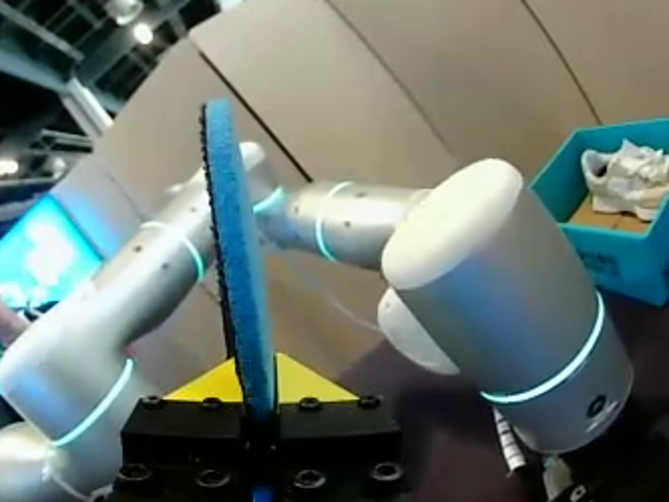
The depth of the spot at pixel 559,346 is 0.20 meters.
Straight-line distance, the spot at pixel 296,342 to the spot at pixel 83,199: 1.30 meters.
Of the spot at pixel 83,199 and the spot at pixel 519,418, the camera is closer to the spot at pixel 519,418.
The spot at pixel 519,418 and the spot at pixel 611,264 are 0.48 meters apart.
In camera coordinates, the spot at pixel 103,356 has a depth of 0.35 meters.
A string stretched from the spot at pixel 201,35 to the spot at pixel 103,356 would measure 1.54 meters.
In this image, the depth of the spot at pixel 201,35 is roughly 1.49 meters.
